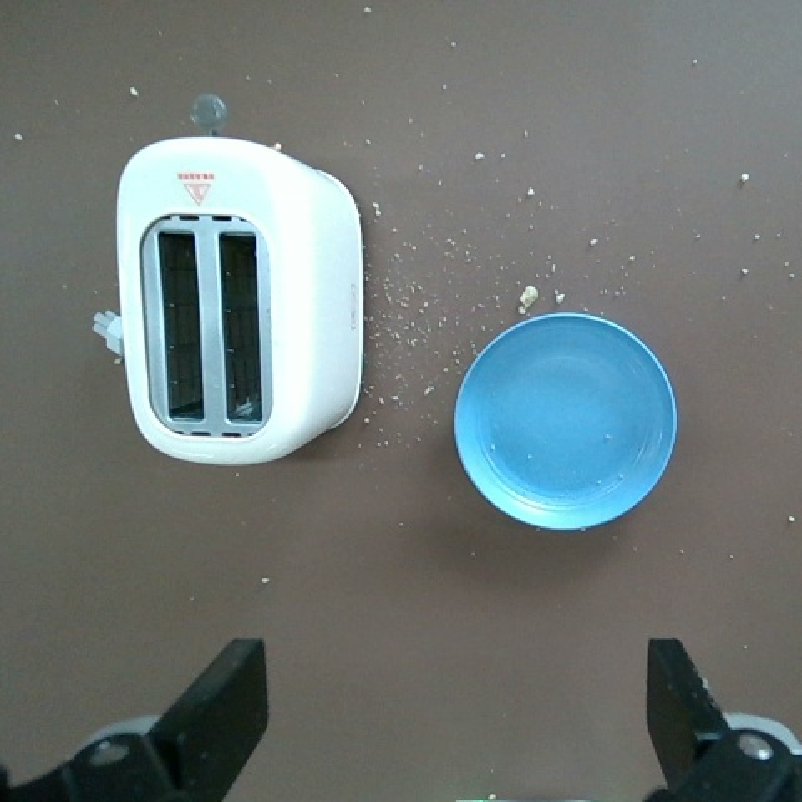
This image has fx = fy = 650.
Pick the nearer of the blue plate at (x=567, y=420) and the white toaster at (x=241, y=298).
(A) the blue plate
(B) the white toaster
(B)

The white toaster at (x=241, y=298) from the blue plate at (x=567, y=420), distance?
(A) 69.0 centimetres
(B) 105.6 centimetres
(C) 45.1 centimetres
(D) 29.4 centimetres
(D)

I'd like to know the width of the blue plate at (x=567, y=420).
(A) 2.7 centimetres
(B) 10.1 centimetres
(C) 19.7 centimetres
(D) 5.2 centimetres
(C)

